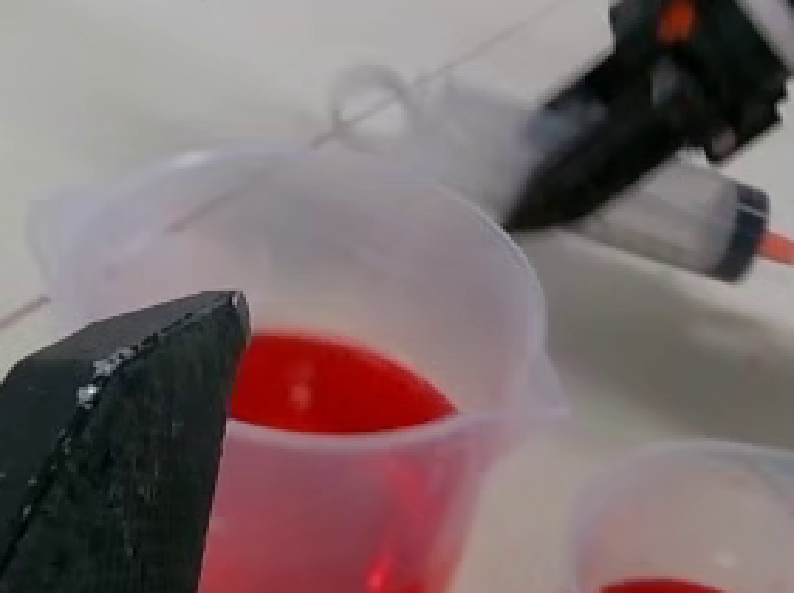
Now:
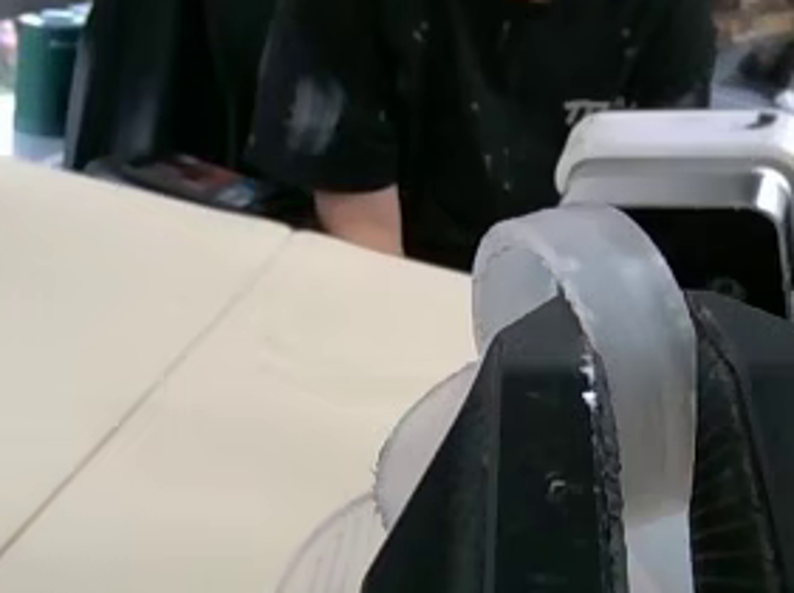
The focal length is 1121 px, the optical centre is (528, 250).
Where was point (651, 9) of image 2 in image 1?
out of view
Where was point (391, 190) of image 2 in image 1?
out of view
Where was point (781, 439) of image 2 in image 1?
on the gripper
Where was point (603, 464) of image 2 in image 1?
on the gripper
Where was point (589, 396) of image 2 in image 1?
on the gripper
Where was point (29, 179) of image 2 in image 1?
out of view
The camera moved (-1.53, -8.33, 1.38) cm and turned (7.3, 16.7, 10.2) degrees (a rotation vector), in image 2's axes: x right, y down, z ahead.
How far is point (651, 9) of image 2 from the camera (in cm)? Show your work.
Same point in image 1: out of view, so can't triangulate
Estimated depth ≈ 101.0 cm
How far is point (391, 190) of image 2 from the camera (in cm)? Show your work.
Same point in image 1: out of view, so can't triangulate
Estimated depth ≈ 97.8 cm
